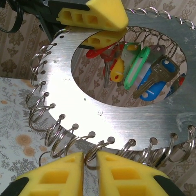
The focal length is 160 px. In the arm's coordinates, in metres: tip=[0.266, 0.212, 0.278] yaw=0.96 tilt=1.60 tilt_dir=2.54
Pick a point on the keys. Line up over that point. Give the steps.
Keys: pixel (160, 70)
Spot straight below the gripper: (90, 158)
Error right in the picture ≈ 0.049 m
Error up in the picture ≈ 0.078 m
Picture right, in the arm's axes = (cos(yaw), sin(yaw)) = (cos(0.96), sin(0.96)) = (0.574, 0.819)
Picture up, in the arm's axes = (-sin(yaw), cos(yaw)) = (-0.819, 0.574)
Move = error right · picture right + error up · picture up = 0.049 · (0.574, 0.819) + 0.078 · (-0.819, 0.574) = (-0.036, 0.085) m
New position = tip + move = (0.266, 0.212) + (-0.036, 0.085) = (0.230, 0.297) m
Distance to move = √((-0.036)² + 0.085²) = 0.092 m
Lined up before moving (within 0.02 m)? 0.092 ≥ 0.02, so no
